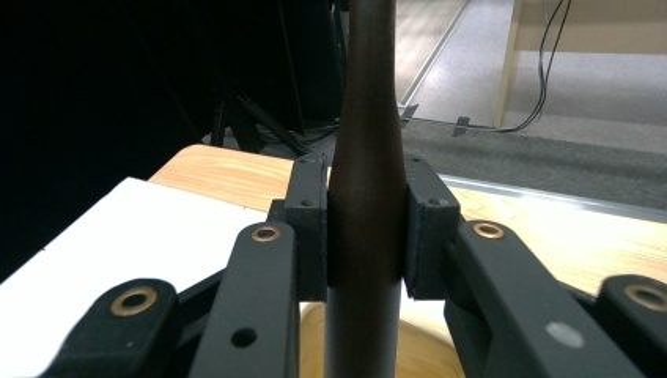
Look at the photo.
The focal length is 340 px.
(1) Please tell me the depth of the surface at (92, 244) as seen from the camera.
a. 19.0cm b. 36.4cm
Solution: b. 36.4cm
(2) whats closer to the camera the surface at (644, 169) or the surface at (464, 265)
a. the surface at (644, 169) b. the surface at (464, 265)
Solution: b. the surface at (464, 265)
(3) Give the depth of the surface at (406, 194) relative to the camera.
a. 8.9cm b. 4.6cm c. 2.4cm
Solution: a. 8.9cm
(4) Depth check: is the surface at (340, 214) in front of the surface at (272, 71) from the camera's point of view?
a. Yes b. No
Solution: a. Yes
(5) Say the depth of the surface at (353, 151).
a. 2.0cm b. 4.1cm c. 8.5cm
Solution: c. 8.5cm
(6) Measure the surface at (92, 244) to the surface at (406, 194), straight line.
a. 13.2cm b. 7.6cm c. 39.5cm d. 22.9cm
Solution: c. 39.5cm
